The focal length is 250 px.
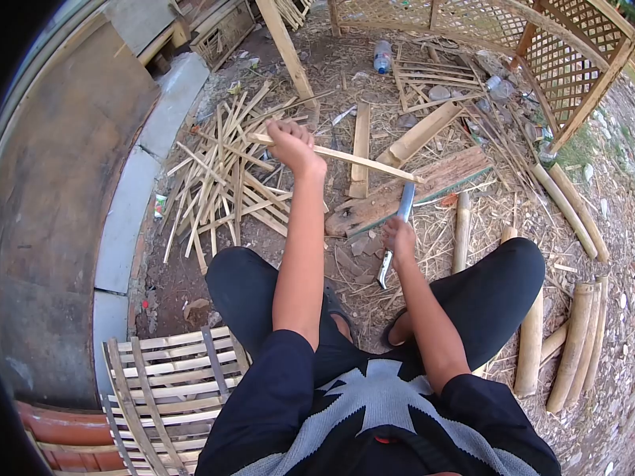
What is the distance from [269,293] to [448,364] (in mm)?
324

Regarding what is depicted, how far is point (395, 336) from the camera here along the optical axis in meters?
0.648

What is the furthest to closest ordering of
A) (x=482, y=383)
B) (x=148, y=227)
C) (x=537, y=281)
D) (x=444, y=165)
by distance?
(x=148, y=227), (x=444, y=165), (x=537, y=281), (x=482, y=383)

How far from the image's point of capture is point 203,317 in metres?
0.823

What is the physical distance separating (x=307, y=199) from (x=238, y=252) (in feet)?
0.483

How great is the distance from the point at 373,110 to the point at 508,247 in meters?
0.857

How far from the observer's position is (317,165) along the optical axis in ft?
1.211

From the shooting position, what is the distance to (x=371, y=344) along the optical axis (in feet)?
2.317

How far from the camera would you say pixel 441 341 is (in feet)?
1.189

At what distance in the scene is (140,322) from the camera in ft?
2.799

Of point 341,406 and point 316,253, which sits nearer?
point 341,406

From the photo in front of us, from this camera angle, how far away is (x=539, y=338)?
1.630 feet

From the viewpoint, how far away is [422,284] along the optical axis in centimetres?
46.0

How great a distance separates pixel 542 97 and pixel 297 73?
1.206 m

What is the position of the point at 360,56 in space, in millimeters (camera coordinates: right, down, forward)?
(204, -1025, 1078)

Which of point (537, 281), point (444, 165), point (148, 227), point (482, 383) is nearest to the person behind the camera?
point (482, 383)

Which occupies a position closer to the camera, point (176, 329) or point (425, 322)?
point (425, 322)

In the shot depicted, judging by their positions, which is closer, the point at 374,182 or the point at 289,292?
the point at 289,292

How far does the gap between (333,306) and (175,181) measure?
2.920 ft

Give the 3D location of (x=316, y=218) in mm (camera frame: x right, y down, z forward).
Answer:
(-2, -30, 377)

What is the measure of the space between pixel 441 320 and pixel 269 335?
30.3cm

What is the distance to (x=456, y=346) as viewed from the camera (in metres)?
0.347

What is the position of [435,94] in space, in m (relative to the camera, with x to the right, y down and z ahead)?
(0.537, -0.696, 0.915)
